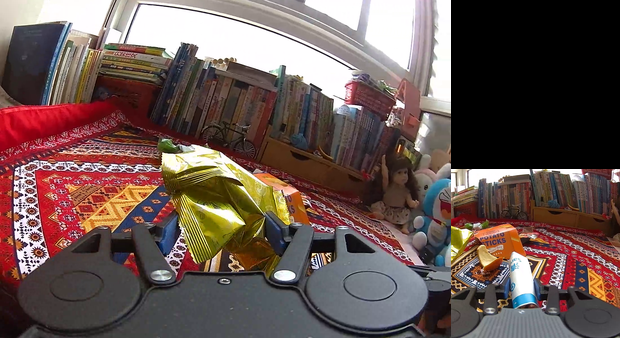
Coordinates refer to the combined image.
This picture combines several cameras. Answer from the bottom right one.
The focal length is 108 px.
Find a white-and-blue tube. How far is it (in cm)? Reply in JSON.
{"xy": [521, 275], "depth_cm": 12.1}
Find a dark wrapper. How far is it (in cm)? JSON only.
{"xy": [528, 236], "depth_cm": 31.3}
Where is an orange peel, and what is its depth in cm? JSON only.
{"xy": [488, 258], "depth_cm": 23.0}
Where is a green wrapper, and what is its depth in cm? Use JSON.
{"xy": [476, 226], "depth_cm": 40.8}
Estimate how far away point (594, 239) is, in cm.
36.4
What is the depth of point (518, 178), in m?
0.507
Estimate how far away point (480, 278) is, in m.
0.206
